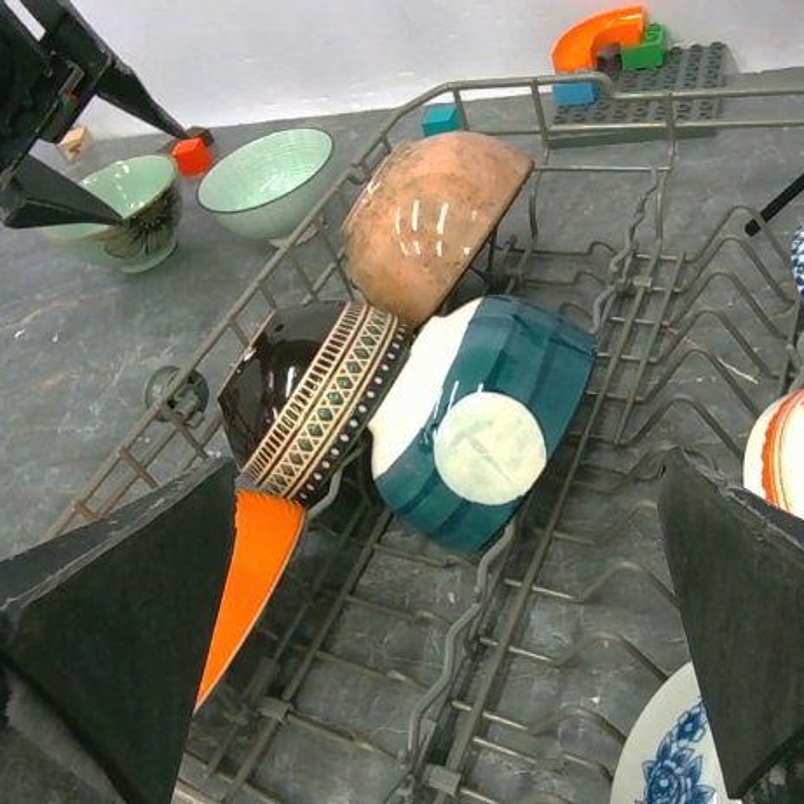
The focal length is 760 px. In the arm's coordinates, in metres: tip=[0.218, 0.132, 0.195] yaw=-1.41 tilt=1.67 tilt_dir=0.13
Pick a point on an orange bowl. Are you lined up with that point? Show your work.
Orange bowl: pixel (265, 517)
Going straight down, the gripper lands at: (586, 773)
Error right in the image ~ -0.107 m
Error up in the image ~ 0.083 m
Image right, in the arm's axes = (cos(yaw), sin(yaw)) = (cos(-1.41), sin(-1.41)) = (0.160, -0.987)
Image up, in the arm's axes = (-sin(yaw), cos(yaw)) = (0.987, 0.160)
Move = error right * image right + error up * image up = -0.107 * (0.160, -0.987) + 0.083 * (0.987, 0.160) = (0.065, 0.119) m
Goal = tip + move = (0.218, 0.132) + (0.065, 0.119) = (0.283, 0.251) m
Distance to move = sqrt(0.065**2 + 0.119**2) = 0.136 m
Lined up (within 0.02 m)? 0.136 >= 0.02, so no
